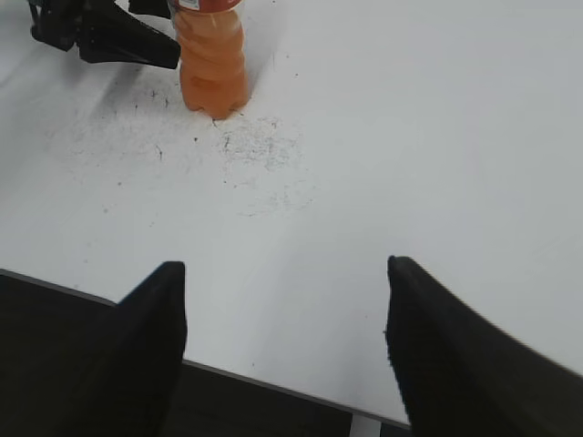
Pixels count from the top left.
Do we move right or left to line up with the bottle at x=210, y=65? left
